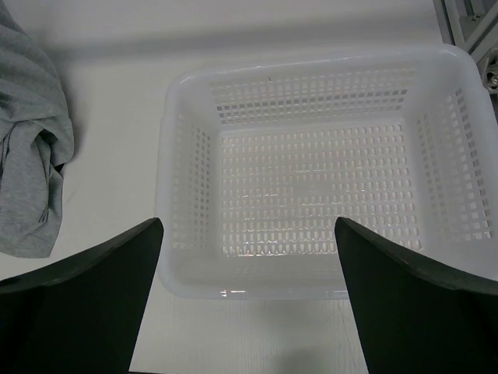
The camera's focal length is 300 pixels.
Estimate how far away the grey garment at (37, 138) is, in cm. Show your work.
Real span ~ 32.3 cm
Endpoints: (37, 47), (37, 258)
Span in the image = 258 - 47 = 211 px
Depth = focal length * real span / span in the image = 300 * 32.3 / 211 = 45.9 cm
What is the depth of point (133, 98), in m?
0.501
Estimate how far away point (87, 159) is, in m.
0.483
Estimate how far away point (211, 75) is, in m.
0.368
